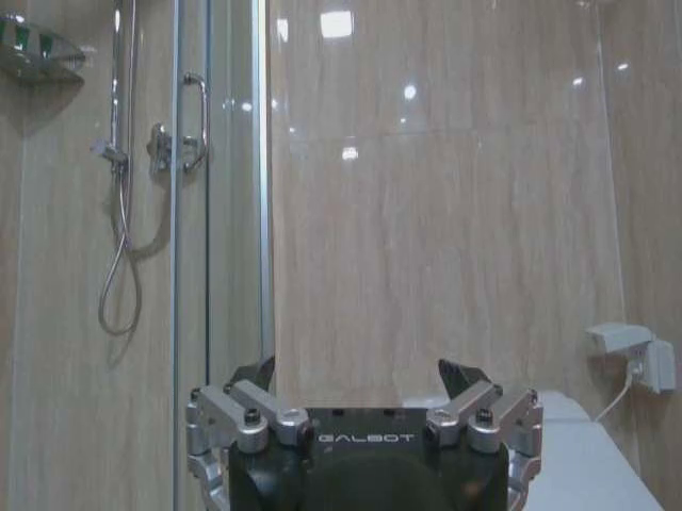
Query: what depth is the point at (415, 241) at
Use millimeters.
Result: Depth: 1079 millimeters.
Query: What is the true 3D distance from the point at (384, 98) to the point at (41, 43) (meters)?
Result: approx 1.08 meters
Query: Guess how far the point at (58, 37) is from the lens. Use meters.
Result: Maybe 1.10 meters.
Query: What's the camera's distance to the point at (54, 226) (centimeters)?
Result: 111 centimeters, roughly.
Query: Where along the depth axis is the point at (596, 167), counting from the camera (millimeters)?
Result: About 1065 millimeters.
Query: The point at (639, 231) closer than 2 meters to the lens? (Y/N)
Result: Y.
